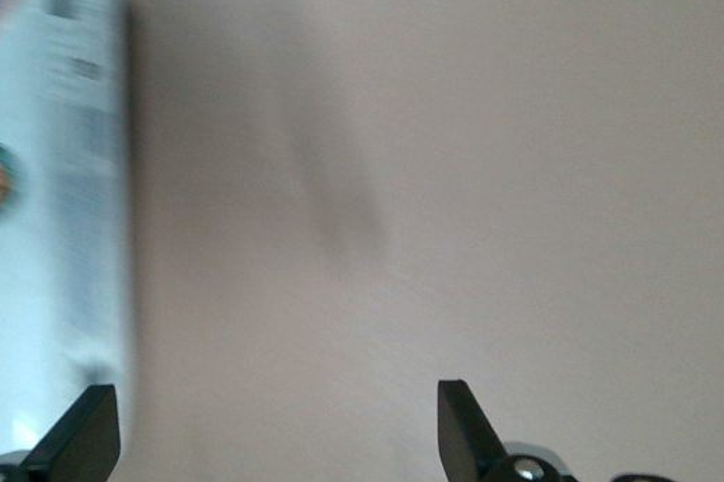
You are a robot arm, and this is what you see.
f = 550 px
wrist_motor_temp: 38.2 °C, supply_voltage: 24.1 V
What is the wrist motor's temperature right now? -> 38.2 °C
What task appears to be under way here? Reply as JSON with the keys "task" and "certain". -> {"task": "possibly moving the gripper near a pale blue object on a plain surface", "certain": false}
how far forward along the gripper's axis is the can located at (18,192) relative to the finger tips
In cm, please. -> 3.4cm
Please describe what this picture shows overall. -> Two black gripper fingers reach in from the bottom edge, over a plain beige-grey surface. At the left is a blurry pale blue, shiny object with some printing on it, only partly in view. Soft shadows fall across the otherwise empty surface.
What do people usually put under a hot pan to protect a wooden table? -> A trivet or heatproof mat
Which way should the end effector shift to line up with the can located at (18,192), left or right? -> left
